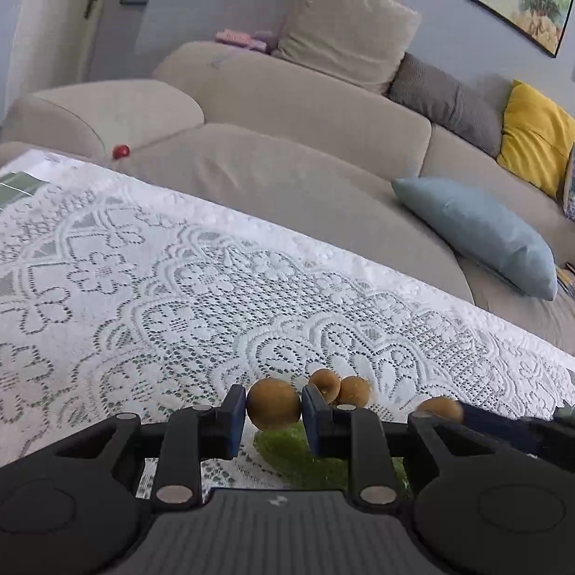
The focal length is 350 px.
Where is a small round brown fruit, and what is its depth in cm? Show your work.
Location: (274, 406)
Edges: (268, 377), (277, 429)
Size in pixels = sqrt((277 - 268)^2 + (429 - 377)^2) = 53 px
Real size: about 2.3 cm
Distance = focal length * real size / size in pixels = 350 * 2.3 / 53 = 15.2 cm
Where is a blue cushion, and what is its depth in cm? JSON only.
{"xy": [470, 219], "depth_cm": 64.6}
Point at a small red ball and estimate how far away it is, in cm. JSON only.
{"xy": [121, 150], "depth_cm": 56.9}
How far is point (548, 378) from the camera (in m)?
0.415
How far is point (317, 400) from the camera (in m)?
0.125
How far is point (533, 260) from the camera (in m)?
0.589
